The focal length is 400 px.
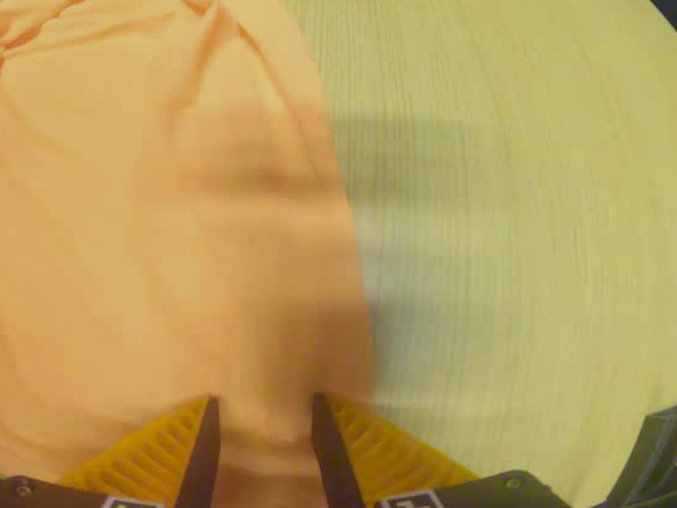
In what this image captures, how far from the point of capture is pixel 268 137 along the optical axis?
0.499 feet

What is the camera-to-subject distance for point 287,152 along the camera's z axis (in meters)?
0.15

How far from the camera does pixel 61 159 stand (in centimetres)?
13.8

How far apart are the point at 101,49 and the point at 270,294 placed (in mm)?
175

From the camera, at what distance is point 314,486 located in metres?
0.13

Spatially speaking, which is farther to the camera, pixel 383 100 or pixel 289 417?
pixel 383 100

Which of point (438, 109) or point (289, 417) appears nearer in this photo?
point (289, 417)

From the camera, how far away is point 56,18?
158 millimetres

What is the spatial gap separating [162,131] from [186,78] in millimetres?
34

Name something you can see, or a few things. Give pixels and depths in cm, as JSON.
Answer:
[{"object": "shirt", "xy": [127, 203], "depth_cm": 13.9}]

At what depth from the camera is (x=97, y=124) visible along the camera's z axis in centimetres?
14.4

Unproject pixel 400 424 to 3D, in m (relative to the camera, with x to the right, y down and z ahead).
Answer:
(0.027, 0.076, 0.139)

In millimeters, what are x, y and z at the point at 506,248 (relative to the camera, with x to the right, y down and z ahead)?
(72, -2, 155)

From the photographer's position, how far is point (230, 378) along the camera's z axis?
0.13 meters

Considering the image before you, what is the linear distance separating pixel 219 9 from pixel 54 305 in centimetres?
18.3

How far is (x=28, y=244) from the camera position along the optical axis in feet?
0.42

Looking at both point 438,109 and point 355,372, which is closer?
point 355,372

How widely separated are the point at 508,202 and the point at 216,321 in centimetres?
13.4
